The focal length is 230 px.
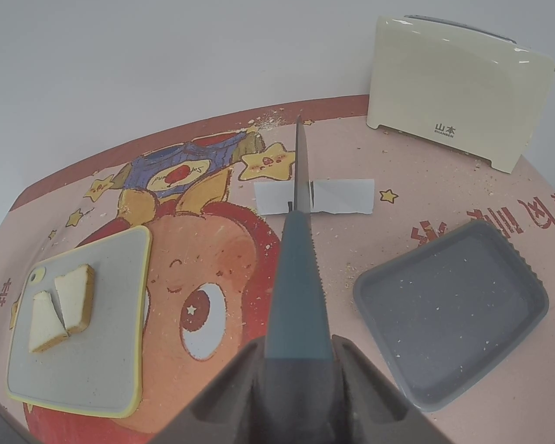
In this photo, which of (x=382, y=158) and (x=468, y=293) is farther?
(x=382, y=158)

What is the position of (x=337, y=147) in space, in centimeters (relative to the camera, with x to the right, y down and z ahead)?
(8.0, -10.0, 28.9)

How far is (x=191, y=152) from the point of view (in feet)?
1.131

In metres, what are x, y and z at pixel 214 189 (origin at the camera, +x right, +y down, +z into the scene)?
(-0.078, -0.040, 0.276)

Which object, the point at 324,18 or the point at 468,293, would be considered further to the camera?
the point at 324,18

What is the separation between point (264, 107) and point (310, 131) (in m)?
0.139

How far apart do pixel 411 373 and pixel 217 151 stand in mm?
347

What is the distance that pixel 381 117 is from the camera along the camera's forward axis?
28.6 centimetres

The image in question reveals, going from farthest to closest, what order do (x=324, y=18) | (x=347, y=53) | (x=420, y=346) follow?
(x=347, y=53) > (x=324, y=18) > (x=420, y=346)

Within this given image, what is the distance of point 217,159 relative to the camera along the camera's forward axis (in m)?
0.319

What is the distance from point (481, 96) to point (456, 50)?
61mm

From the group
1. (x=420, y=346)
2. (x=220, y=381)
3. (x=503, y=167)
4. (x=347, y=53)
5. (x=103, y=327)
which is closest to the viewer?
(x=220, y=381)

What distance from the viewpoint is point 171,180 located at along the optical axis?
30.7 centimetres

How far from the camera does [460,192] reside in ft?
0.676

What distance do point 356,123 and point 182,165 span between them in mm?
275

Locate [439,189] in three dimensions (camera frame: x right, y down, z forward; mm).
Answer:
(179, -36, 214)

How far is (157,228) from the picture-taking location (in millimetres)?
251

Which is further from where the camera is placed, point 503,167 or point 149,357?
point 503,167

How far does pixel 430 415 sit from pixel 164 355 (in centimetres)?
20.0

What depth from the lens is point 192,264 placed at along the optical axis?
0.210 meters

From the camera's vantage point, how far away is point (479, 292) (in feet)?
0.447

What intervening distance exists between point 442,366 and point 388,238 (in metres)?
0.114

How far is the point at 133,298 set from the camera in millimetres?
193
